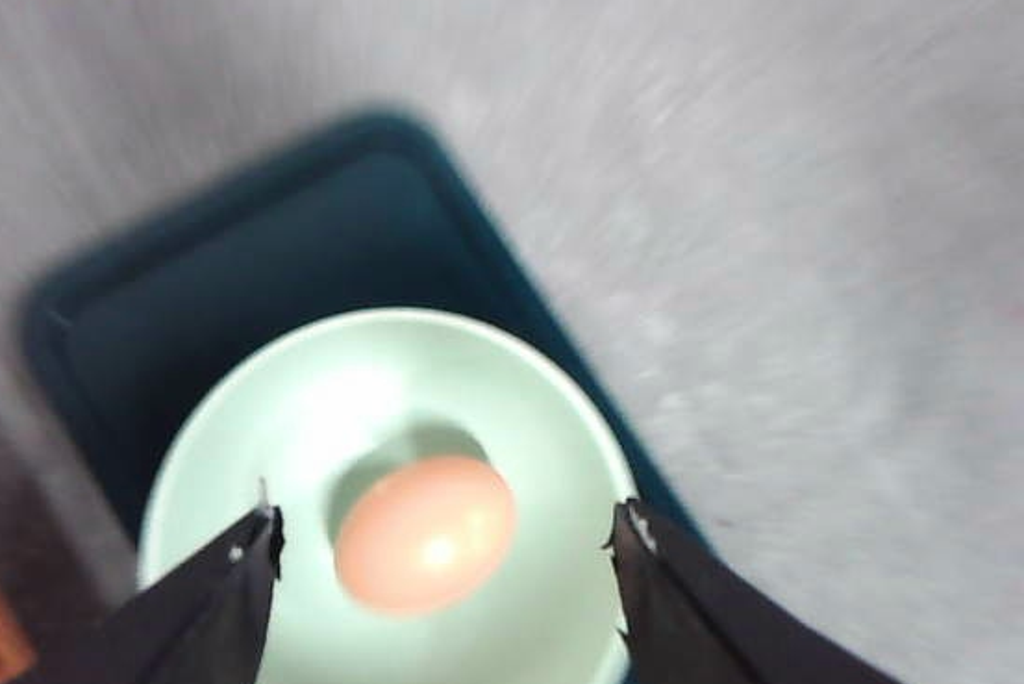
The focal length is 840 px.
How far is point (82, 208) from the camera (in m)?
0.303
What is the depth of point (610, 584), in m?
0.248
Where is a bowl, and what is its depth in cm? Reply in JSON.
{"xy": [499, 679], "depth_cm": 26.2}
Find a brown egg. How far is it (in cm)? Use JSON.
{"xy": [424, 538], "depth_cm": 26.6}
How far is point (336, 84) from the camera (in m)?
0.329
